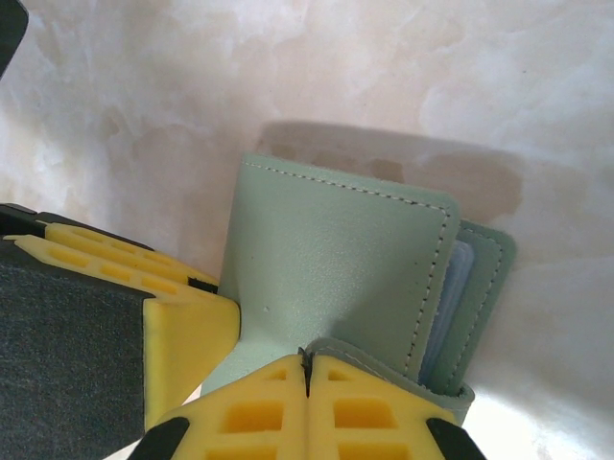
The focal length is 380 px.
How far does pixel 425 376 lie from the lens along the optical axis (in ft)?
0.338

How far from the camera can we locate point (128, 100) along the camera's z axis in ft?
0.535

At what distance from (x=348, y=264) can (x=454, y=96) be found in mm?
52

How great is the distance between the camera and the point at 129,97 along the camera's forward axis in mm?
163

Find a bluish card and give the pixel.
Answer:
(447, 287)

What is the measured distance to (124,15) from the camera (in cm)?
15.9

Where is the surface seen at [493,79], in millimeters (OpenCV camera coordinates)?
(46, -38, 93)

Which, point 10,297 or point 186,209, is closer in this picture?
point 10,297

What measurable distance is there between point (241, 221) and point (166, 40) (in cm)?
8.6

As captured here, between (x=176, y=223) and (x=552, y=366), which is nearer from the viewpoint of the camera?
(x=552, y=366)

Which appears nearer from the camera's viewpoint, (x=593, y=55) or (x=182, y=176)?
(x=593, y=55)

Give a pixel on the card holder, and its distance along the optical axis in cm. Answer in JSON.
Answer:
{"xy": [336, 259], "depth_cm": 9.9}

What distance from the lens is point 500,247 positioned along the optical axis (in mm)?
93

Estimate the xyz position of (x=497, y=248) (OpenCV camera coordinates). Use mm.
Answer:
(47, 4, 93)

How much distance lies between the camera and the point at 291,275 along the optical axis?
108 millimetres

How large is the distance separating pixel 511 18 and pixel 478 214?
47 millimetres

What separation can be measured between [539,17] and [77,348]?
0.130 metres

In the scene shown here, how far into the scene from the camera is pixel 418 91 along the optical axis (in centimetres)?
10.2

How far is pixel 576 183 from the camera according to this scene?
0.086 meters
